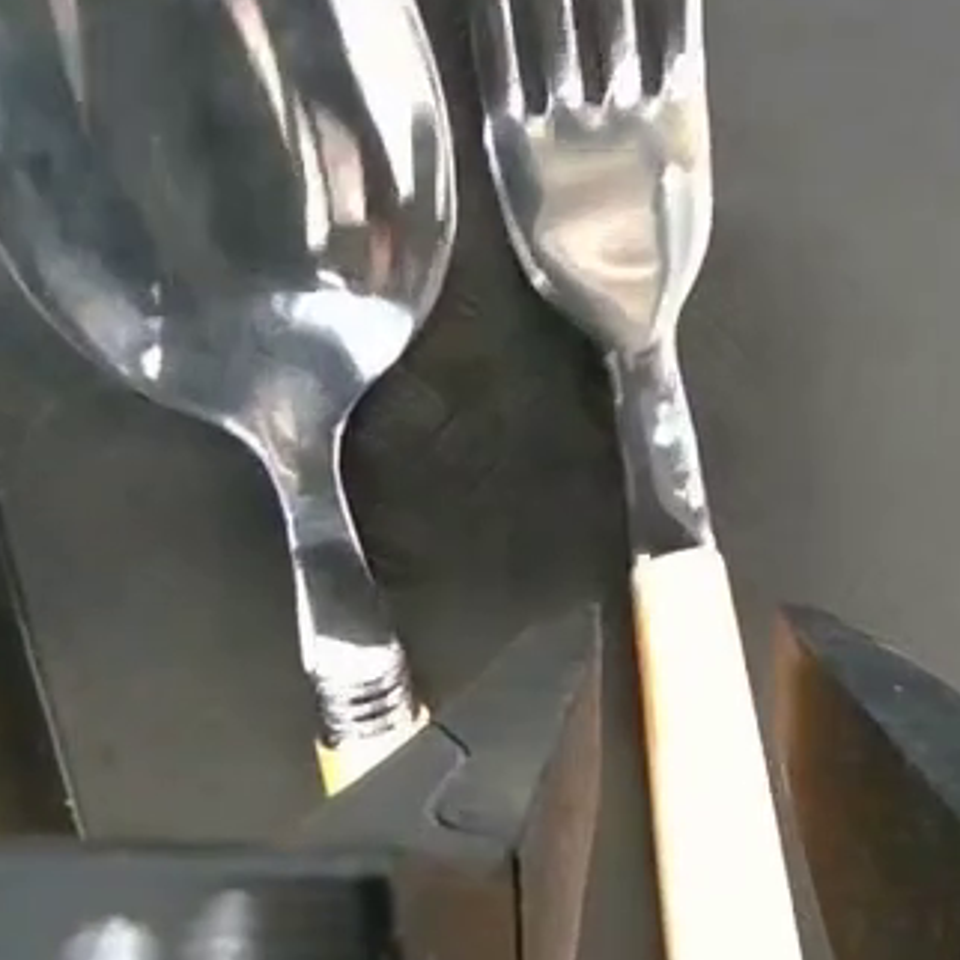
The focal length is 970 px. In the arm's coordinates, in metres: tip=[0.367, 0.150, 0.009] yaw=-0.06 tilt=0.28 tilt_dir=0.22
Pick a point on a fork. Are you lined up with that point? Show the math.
Fork: at (651, 472)
Going straight down, the gripper lands at: (674, 620)
Gap right in the picture ≈ -0.001 m
Gap up in the picture ≈ 0.017 m
Picture right, in the arm's axes = (cos(yaw), sin(yaw)) = (cos(-0.06), sin(-0.06)) = (0.998, -0.060)
Picture up, in the arm's axes = (-sin(yaw), cos(yaw)) = (0.060, 0.998)
Move = gap right × picture right + gap up × picture up = -0.001 × (0.998, -0.060) + 0.017 × (0.060, 0.998) = (0.000, 0.017) m
Goal = tip + move = (0.367, 0.150) + (0.000, 0.017) = (0.367, 0.167) m
Length of the move = √(0.000² + 0.017²) = 0.017 m
Lined up (within 0.02 m)? 0.017 < 0.02, so yes
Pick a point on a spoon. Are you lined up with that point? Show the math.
Spoon: at (248, 234)
Going straight down, the gripper lands at: (674, 620)
Gap right in the picture ≈ -0.044 m
Gap up in the picture ≈ 0.045 m
Picture right, in the arm's axes = (cos(yaw), sin(yaw)) = (cos(-0.06), sin(-0.06)) = (0.998, -0.060)
Picture up, in the arm's axes = (-sin(yaw), cos(yaw)) = (0.060, 0.998)
Move = gap right × picture right + gap up × picture up = -0.044 × (0.998, -0.060) + 0.045 × (0.060, 0.998) = (-0.041, 0.048) m
Goal = tip + move = (0.367, 0.150) + (-0.041, 0.048) = (0.326, 0.198) m
Length of the move = √((-0.041)² + 0.048²) = 0.063 m
Lined up (within 0.02 m)? 0.063 ≥ 0.02, so no
